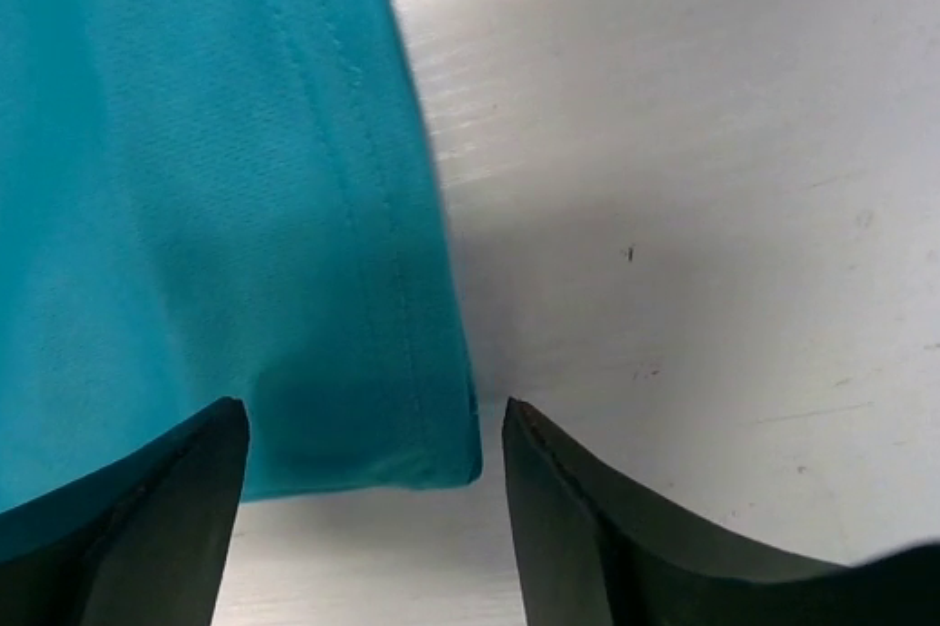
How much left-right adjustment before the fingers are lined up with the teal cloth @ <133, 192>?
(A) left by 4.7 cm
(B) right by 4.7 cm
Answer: A
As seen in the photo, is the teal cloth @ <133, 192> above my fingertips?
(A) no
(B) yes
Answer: B
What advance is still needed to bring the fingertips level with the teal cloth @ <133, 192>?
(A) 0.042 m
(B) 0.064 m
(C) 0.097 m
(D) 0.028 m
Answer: D
